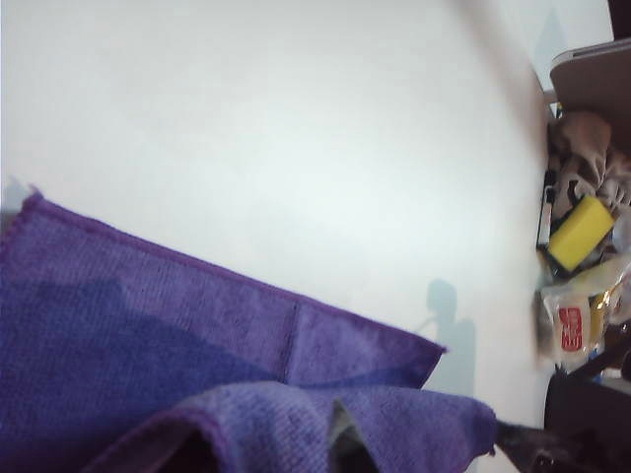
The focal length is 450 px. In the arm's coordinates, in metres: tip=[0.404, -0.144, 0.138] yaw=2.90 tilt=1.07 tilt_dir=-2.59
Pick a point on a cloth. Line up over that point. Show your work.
Cloth: pixel (148, 326)
Going straight down, the gripper lands at: (78, 373)
Offset right in the picture ~ 0.024 m
Offset up in the picture ~ 0.015 m
Picture right, in the arm's axes = (cos(yaw), sin(yaw)) = (cos(2.90), sin(2.90)) = (-0.971, 0.239)
Picture up, in the arm's axes = (-sin(yaw), cos(yaw)) = (-0.239, -0.971)
Move = offset right * picture right + offset up * picture up = 0.024 * (-0.971, 0.239) + 0.015 * (-0.239, -0.971) = (-0.027, -0.009) m
Target = tip + move = (0.404, -0.144) + (-0.027, -0.009) = (0.377, -0.153) m
Distance to move = sqrt((-0.027)**2 + (-0.009)**2) = 0.028 m
Lined up to begin with (within 0.02 m)? 0.028 >= 0.02, so no
